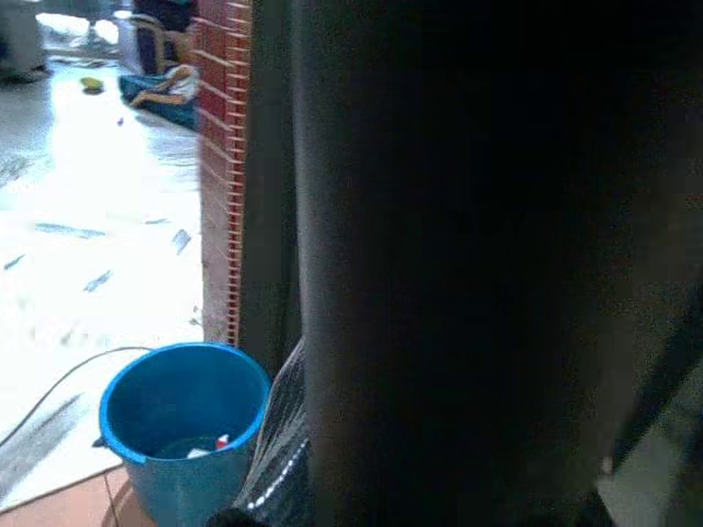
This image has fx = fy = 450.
(1) For this image, is the camera closer to the surface at 434,51 or not, when compared with the surface at 582,438? True or false?
Solution: true
(2) For this image, is the camera closer to the surface at 610,225 or not, when compared with the surface at 253,256? True or false?
Solution: true
(3) For this image, is the camera closer to the surface at 405,292 or not, when compared with the surface at 212,134? True or false?
Solution: true
(4) From this vantage point, how far off is the surface at 85,340?
Solution: It's roughly 114.2 cm from the lens.
(5) Distance of the surface at 85,340 relative to the surface at 212,134?
Solution: About 70.4 cm.
(6) How much distance lies between the surface at 253,256 and the surface at 434,51, point to point?
Solution: Close to 80.8 cm.
